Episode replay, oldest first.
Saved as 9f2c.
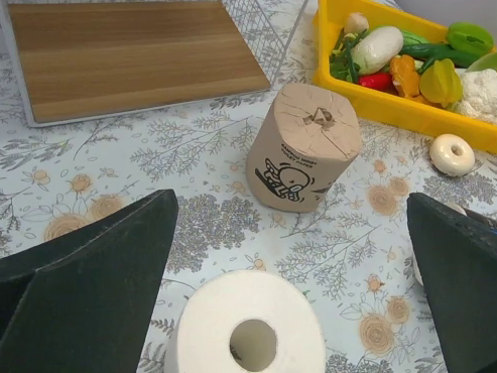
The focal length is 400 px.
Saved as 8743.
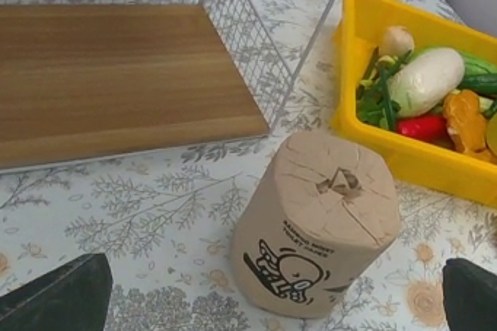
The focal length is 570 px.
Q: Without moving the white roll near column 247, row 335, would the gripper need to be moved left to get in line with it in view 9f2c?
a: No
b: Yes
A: b
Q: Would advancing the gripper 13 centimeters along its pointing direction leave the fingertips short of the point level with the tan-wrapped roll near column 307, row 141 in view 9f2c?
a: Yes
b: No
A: a
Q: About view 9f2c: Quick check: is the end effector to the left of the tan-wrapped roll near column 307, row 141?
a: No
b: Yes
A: b
